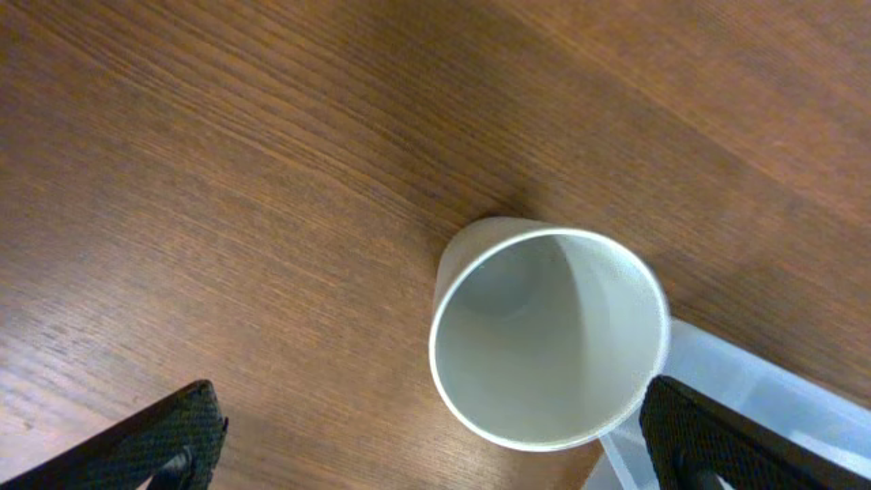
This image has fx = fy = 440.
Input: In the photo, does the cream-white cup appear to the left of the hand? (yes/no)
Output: No.
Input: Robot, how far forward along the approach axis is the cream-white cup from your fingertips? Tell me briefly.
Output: The cream-white cup: 0.089m.
